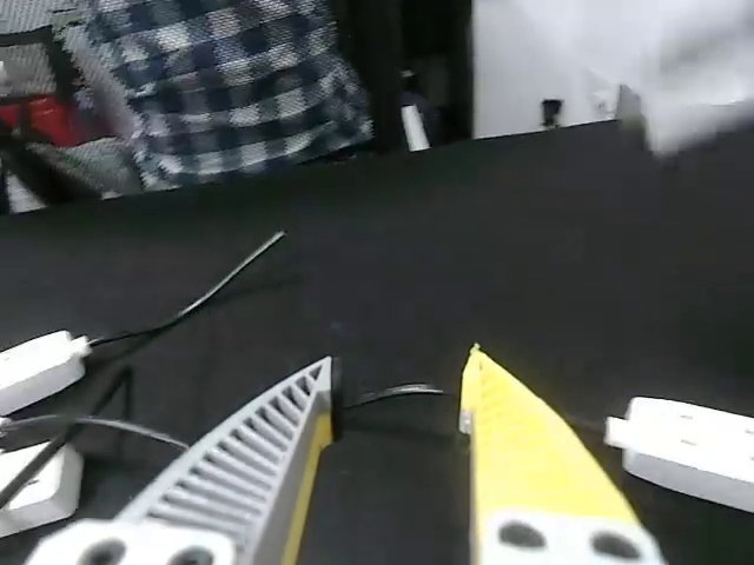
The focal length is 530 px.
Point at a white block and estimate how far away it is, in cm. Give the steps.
Pixel: (688, 440)
Opposite edges: (674, 490), (693, 405)
Span in pixels = √((693 - 674)² + (490 - 405)²) = 87 px
Real span ≈ 3.3 cm
Depth = focal length × real span / span in pixels = 530 × 3.3 / 87 = 20.1 cm
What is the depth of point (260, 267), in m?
0.345
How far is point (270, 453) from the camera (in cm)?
9.3
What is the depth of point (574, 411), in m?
0.238
